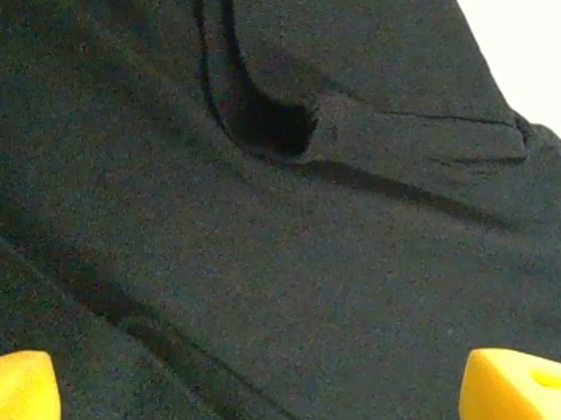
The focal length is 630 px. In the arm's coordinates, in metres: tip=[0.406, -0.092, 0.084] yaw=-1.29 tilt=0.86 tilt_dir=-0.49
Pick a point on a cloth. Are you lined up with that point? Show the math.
Cloth: pixel (58, 5)
Where the gripper would land if it went straight down: (92, 334)
Gap right in the picture ~ -0.009 m
Gap up in the picture ~ 0.074 m
Picture right, in the arm's axes = (cos(yaw), sin(yaw)) = (cos(-1.29), sin(-1.29)) = (0.277, -0.961)
Picture up, in the arm's axes = (-sin(yaw), cos(yaw)) = (0.961, 0.277)
Move = gap right * picture right + gap up * picture up = -0.009 * (0.277, -0.961) + 0.074 * (0.961, 0.277) = (0.069, 0.029) m
New position = tip + move = (0.406, -0.092) + (0.069, 0.029) = (0.475, -0.063) m
Length of the move = sqrt(0.069**2 + 0.029**2) = 0.075 m
Lined up (within 0.02 m)? 0.075 >= 0.02, so no
